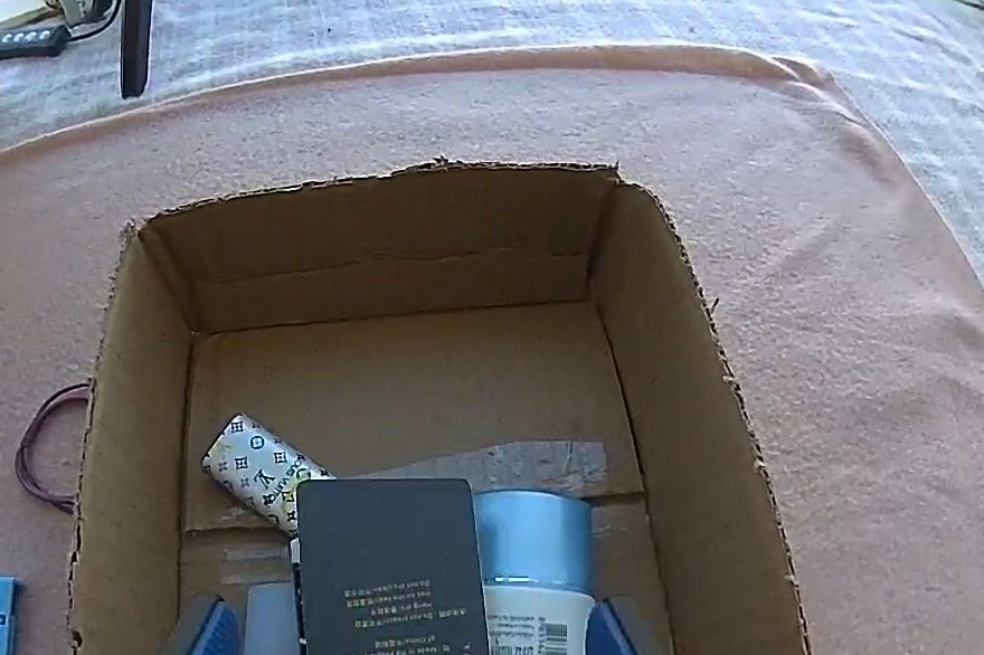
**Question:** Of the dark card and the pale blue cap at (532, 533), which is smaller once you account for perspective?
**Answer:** the pale blue cap

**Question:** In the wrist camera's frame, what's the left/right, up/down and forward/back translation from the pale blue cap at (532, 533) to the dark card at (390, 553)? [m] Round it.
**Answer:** left: 0.04 m; down: 0.00 m; back: 0.01 m

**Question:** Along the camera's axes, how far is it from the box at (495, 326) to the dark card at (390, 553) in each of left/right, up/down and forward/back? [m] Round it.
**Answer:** left: 0.04 m; down: 0.07 m; back: 0.07 m

